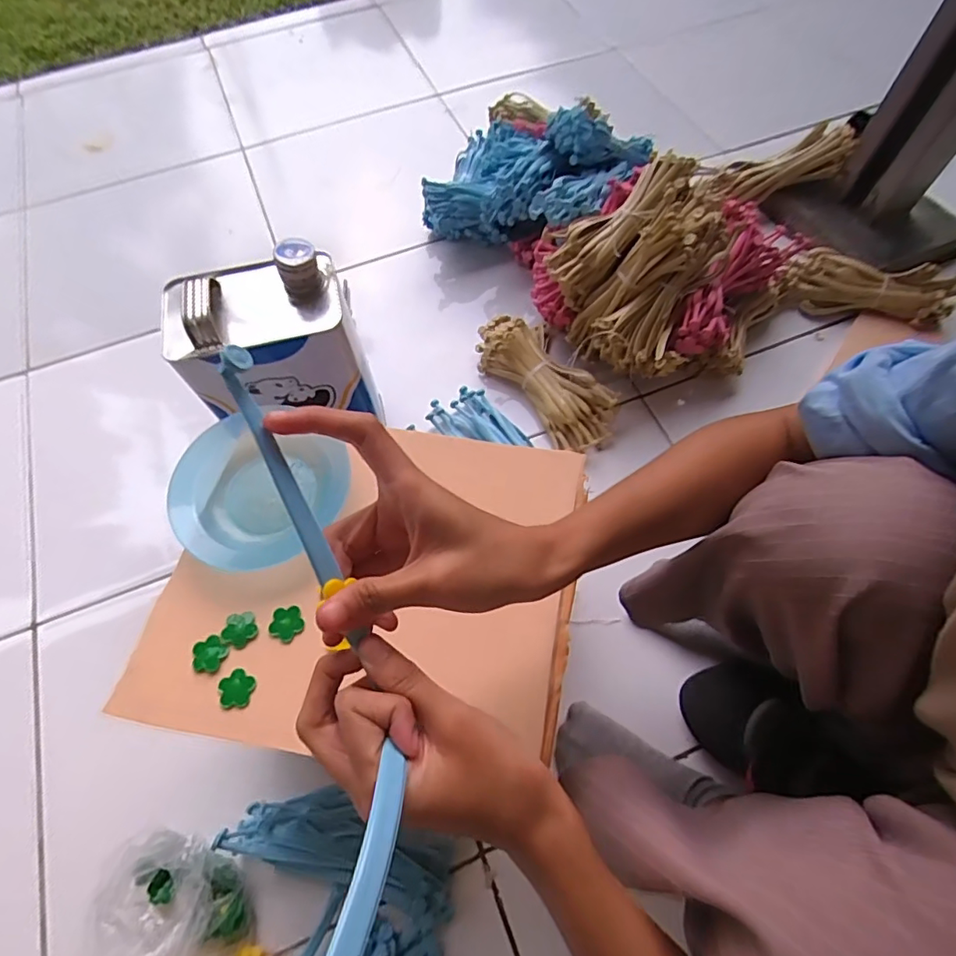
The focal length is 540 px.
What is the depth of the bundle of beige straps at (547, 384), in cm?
72.4
